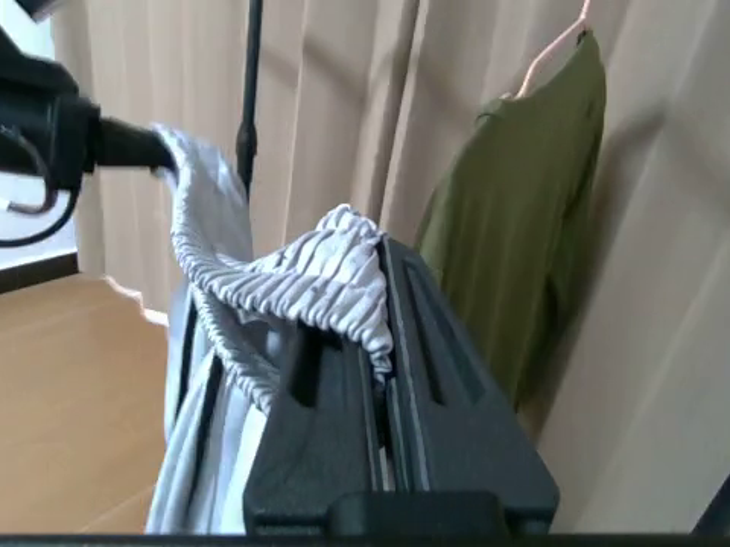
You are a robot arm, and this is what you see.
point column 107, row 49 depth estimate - 1086 mm
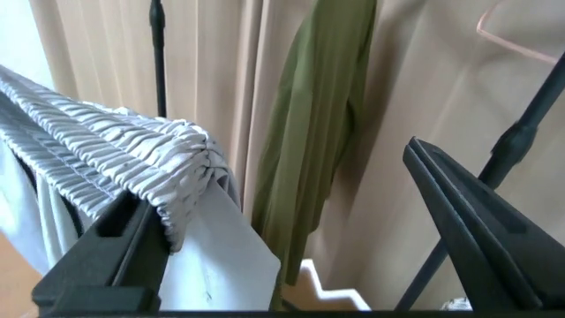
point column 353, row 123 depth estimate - 712 mm
